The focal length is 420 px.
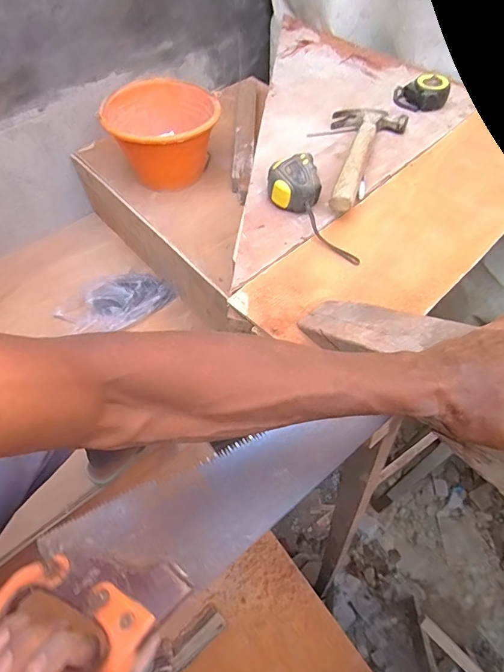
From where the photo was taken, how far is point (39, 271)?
1.10 m

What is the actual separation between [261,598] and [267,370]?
1101mm

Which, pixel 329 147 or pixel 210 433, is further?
pixel 329 147

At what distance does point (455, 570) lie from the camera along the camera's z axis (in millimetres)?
2094

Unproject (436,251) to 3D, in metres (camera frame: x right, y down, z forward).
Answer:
(0.263, -0.120, 0.599)

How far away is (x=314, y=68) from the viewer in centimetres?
88.8

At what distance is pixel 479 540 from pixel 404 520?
365 mm

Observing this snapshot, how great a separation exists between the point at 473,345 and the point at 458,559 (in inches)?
89.22

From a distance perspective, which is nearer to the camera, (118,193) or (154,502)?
(154,502)

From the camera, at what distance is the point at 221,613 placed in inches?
43.50

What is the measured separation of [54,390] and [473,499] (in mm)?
2567

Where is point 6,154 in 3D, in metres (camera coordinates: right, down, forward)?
(-0.551, -0.408, 0.948)

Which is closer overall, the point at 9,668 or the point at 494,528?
the point at 9,668

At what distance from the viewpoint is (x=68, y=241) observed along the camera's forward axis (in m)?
1.12

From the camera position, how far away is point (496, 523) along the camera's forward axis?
2293mm

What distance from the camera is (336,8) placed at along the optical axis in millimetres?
931

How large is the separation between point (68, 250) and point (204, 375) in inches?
39.17

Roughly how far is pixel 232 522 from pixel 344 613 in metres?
2.07

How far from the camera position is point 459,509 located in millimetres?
2238

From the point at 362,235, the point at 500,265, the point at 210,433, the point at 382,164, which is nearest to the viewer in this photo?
the point at 210,433

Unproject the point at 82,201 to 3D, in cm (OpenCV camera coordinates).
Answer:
(-45.9, -36.3, 113.7)

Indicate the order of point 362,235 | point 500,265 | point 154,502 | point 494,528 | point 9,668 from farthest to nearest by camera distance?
point 494,528, point 500,265, point 362,235, point 154,502, point 9,668

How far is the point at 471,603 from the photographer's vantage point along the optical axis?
201.8 centimetres
